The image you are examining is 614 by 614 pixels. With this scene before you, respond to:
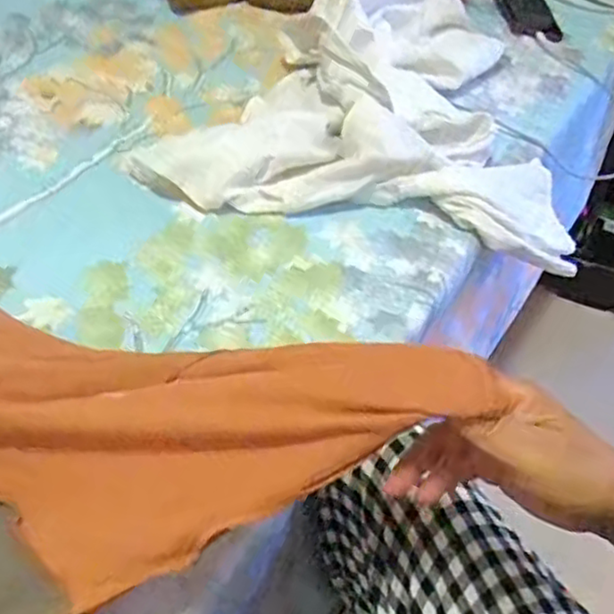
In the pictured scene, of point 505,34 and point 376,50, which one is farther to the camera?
point 505,34

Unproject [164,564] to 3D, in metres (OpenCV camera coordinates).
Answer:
(-0.069, 0.125, 0.342)

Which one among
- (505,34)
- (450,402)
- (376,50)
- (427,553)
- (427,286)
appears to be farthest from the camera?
(505,34)

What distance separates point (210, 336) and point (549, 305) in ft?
2.931

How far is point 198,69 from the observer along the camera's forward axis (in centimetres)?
81.7

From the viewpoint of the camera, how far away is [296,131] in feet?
2.150

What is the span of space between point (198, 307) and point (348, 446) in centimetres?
26.9

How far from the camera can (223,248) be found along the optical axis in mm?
624

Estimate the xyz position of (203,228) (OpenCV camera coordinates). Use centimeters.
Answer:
(-9.4, -7.1, 63.8)

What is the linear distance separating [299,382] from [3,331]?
25.4 centimetres

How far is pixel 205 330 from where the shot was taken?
554 mm

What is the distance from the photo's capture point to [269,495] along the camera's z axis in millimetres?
341

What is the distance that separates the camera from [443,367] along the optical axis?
1.114 ft

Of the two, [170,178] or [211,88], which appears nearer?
[170,178]

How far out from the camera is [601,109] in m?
0.835

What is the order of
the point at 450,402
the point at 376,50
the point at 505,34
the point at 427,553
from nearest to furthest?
the point at 450,402
the point at 427,553
the point at 376,50
the point at 505,34

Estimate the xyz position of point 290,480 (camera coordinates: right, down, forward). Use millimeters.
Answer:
(-8, 85, 340)

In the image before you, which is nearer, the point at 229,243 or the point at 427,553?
the point at 427,553

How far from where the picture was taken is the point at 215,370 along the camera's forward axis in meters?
0.395

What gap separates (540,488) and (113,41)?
0.761 m

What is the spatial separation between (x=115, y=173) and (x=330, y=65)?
0.804ft

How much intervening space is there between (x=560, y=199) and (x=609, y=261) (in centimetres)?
31.5

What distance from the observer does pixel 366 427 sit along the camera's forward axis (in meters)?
0.333
